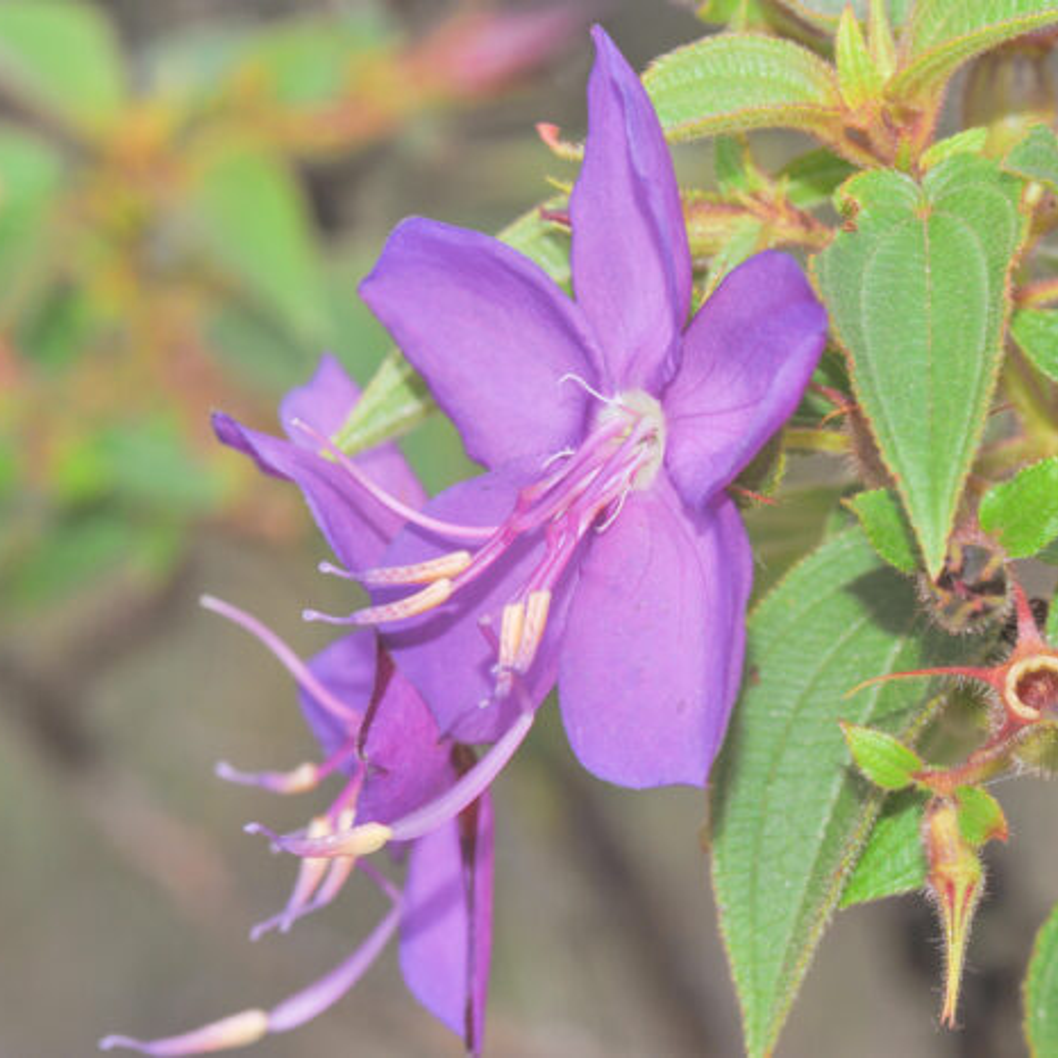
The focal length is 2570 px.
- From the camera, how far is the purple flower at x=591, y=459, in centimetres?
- 26.9 centimetres
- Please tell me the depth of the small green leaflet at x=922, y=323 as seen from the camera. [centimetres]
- 24.2 centimetres
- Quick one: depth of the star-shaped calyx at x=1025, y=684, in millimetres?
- 246 millimetres
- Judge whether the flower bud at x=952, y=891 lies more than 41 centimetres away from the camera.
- nope
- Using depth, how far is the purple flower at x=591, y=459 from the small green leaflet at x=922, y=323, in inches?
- 1.7 inches
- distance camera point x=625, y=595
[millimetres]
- 266 millimetres
